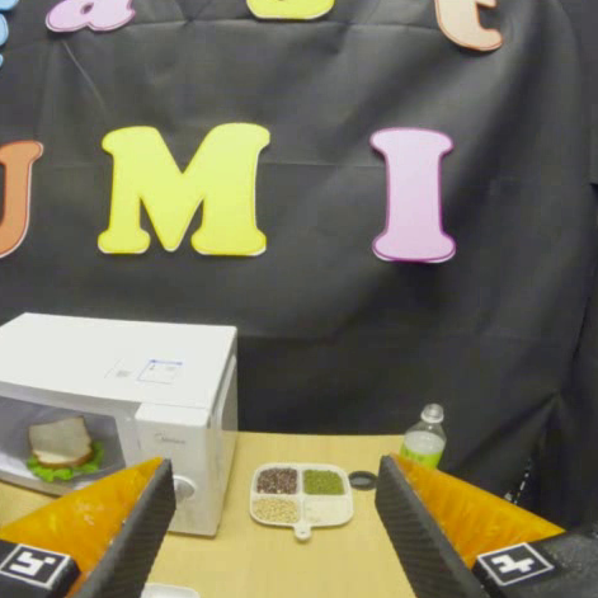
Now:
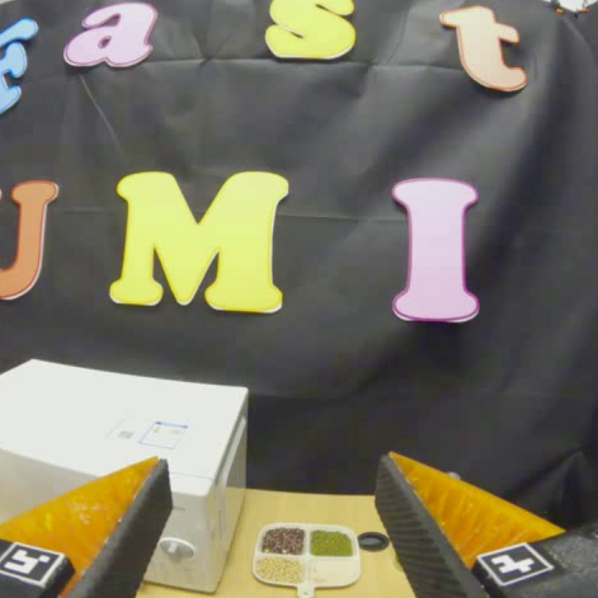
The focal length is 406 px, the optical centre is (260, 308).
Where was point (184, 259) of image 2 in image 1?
[170, 208]
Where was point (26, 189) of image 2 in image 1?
[10, 150]
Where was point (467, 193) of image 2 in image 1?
[443, 142]
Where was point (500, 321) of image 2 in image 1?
[477, 263]
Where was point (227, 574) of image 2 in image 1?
[226, 517]
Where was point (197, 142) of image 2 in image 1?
[180, 98]
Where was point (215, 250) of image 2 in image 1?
[199, 198]
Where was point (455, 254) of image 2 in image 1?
[431, 199]
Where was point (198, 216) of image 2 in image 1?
[183, 166]
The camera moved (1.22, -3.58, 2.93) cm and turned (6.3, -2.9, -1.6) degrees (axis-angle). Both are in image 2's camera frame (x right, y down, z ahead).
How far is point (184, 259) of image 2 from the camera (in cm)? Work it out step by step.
Match in image 1: (170, 208)
Lens distortion: too large to triangulate
Depth ≈ 79.2 cm
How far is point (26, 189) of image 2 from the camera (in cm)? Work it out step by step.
Match in image 1: (10, 150)
Lens distortion: too large to triangulate
Depth ≈ 78.4 cm
